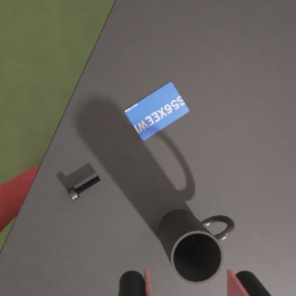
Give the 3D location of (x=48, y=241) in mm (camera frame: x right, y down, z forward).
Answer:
(-150, 140, 525)

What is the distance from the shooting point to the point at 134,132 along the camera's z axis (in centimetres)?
52.9

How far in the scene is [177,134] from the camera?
0.538 metres

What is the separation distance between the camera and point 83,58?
4.023 ft

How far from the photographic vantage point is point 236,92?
0.544 m

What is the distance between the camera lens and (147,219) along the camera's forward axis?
54.1cm

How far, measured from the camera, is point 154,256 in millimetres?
546

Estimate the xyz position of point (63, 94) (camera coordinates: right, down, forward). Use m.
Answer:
(-0.305, -0.191, 1.227)

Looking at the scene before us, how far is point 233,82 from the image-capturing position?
543 mm

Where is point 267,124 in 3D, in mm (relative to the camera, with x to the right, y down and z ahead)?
(189, -38, 554)

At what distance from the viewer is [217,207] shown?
0.553 m

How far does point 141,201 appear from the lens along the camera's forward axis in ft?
1.764
